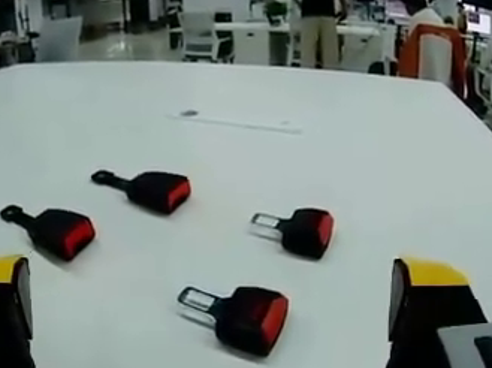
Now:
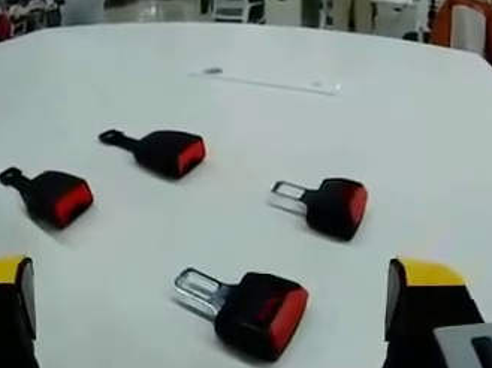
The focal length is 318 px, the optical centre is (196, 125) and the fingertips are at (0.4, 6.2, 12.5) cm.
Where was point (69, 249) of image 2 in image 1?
[77, 277]
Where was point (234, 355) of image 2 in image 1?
[231, 354]
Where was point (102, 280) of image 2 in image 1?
[111, 302]
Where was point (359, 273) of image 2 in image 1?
[331, 285]
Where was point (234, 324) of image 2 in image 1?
[231, 327]
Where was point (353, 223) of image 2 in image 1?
[322, 245]
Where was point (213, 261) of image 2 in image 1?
[207, 280]
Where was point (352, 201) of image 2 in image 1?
[320, 226]
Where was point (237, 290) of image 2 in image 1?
[230, 302]
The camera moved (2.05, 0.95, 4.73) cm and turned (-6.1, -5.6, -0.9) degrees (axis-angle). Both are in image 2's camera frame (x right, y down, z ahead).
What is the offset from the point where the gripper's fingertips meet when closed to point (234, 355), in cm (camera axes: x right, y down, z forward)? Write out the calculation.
Match in image 1: (231, 354)
Lens distortion: too large to triangulate
Estimated depth ≈ 15.5 cm
Right of the camera ≈ 2.3 cm
Down from the camera ≈ 14.0 cm
Offset = (right, down, depth) − fingertips = (2.3, 14.0, 15.5) − (0.4, 6.2, 12.5) = (1.9, 7.8, 3.0) cm
Between the fingers? no
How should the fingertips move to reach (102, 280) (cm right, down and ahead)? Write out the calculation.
Match in image 1: (111, 302)
Lens distortion: large, but it has little effect on this depth
Without the rotation = (111, 302) rotated by (6.1, 5.6, 0.9) degrees = (145, 256)
Shift in x = 145 − 102 = 43 px
Pixels from centre = 145 − 196 = -51 px
Depth = (focal length × move right − pixels from centre × move ahead) / shift = (318 × 2.05 − (-51) × 4.73) / 43 = (651.9 − (-241.23)) / 43 = 893.13 / 43 = 20.8 cm
Right of the camera ≈ -7.0 cm
Down from the camera ≈ 11.6 cm
Offset = (right, down, depth) − fingertips = (-7.0, 11.6, 20.8) − (0.4, 6.2, 12.5) = (-7.4, 5.4, 8.3) cm
Between the fingers? no
